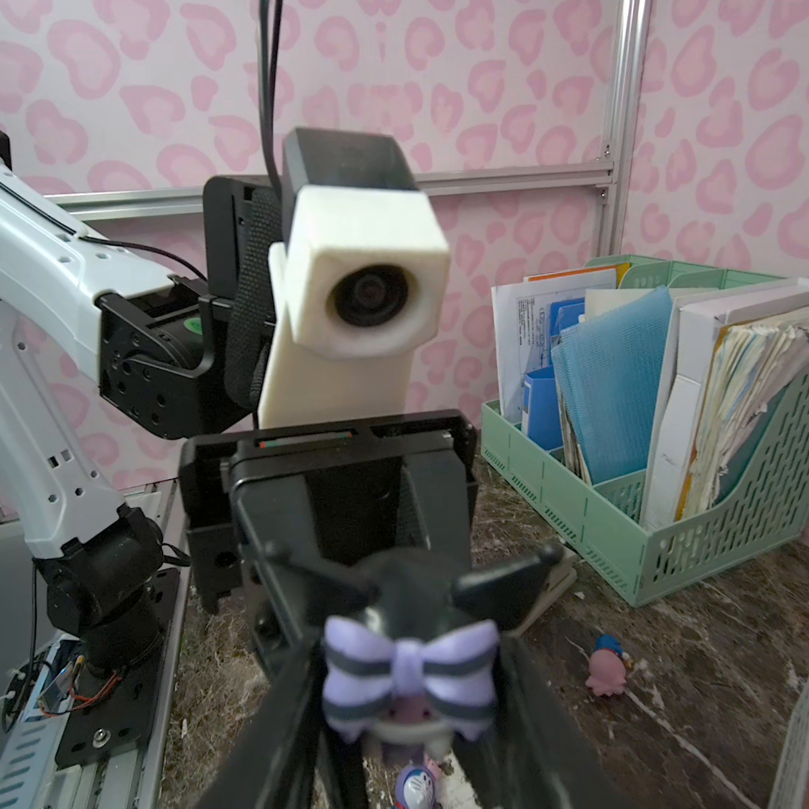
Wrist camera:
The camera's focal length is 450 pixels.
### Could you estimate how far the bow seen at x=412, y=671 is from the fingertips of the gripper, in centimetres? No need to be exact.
Distance is 1 cm.

